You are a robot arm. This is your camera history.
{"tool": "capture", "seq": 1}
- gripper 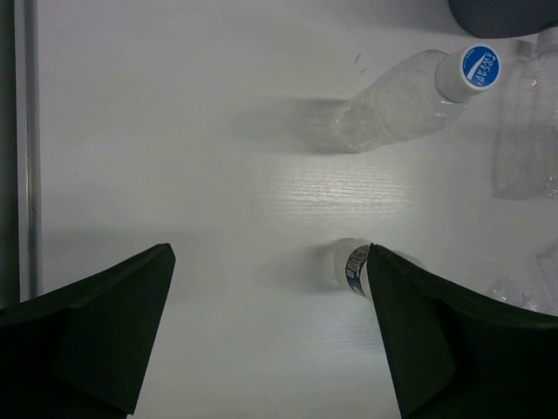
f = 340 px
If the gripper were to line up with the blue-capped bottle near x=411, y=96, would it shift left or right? Right.
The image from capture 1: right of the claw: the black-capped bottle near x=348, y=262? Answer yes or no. Yes.
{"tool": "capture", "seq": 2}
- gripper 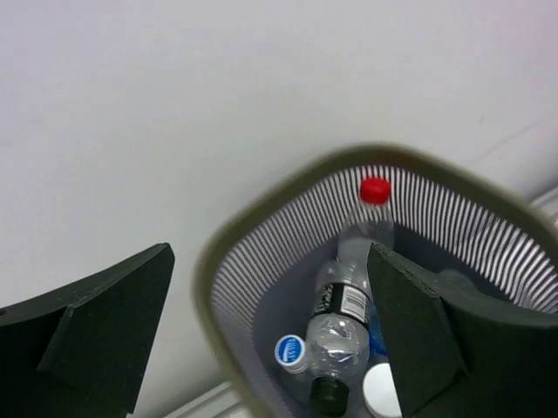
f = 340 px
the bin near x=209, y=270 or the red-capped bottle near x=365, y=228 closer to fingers The bin.
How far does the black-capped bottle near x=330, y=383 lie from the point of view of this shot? 28.5 cm.
